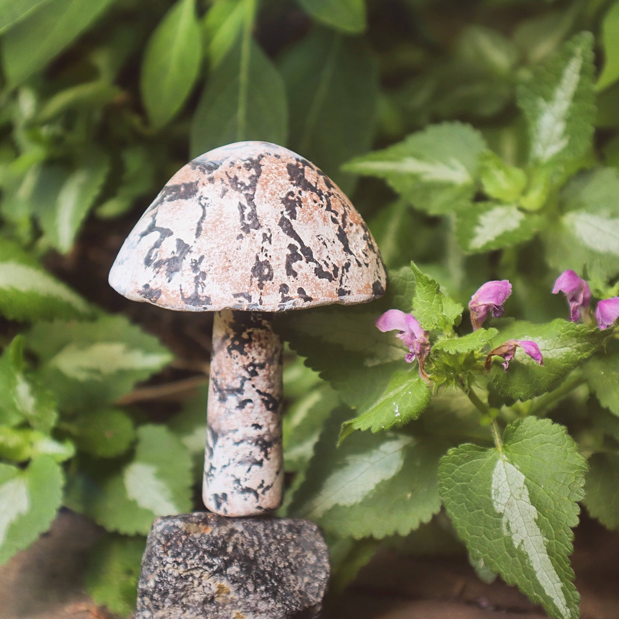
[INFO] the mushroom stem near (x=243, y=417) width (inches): 0.9
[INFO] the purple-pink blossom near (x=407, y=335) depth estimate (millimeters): 253
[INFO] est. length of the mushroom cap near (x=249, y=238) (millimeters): 69
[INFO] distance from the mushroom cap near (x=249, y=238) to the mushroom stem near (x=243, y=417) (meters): 0.059
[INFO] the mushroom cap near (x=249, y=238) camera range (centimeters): 24.5
